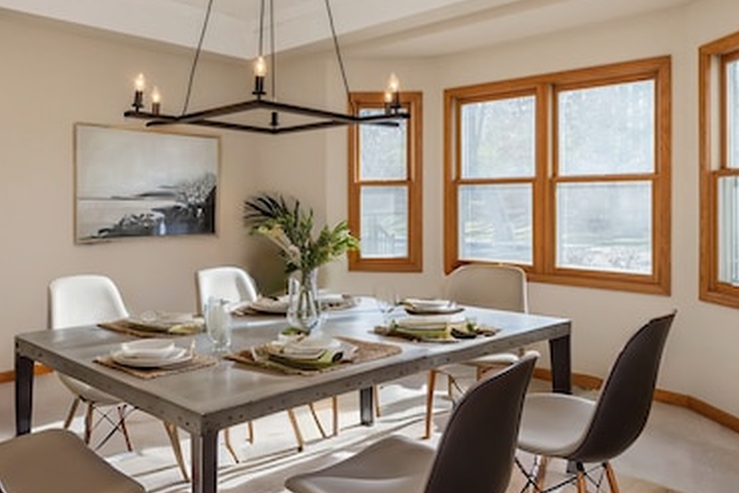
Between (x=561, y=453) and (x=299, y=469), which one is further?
(x=299, y=469)

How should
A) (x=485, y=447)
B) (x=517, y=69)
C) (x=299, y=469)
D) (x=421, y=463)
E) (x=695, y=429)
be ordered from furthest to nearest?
(x=517, y=69)
(x=695, y=429)
(x=299, y=469)
(x=421, y=463)
(x=485, y=447)

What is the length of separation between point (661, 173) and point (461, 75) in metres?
1.60

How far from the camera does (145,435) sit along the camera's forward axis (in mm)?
3510

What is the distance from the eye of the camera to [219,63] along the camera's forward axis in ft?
17.8

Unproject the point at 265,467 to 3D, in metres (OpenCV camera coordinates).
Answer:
(-0.49, 1.01, 3.21)

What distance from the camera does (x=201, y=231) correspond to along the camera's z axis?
534 cm

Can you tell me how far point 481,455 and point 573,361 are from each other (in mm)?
3468

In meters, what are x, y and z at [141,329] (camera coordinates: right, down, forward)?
(-0.93, 0.34, 2.72)

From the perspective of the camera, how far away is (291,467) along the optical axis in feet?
10.5

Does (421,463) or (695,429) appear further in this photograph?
(695,429)

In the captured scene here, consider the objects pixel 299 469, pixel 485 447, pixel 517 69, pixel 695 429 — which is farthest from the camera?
pixel 517 69

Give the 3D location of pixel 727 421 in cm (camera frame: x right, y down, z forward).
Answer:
(190, 92, 414)

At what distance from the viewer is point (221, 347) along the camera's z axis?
7.93 feet

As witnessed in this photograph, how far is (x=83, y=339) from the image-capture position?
2.55 m

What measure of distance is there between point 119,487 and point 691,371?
11.9 ft

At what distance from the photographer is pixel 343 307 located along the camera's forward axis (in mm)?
3403

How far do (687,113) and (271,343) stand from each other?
10.6ft

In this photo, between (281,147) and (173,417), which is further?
(281,147)

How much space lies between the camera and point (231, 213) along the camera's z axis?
5582 millimetres

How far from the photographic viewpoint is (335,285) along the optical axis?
5405 millimetres

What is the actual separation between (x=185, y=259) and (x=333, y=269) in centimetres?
117

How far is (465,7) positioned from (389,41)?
2.71 ft
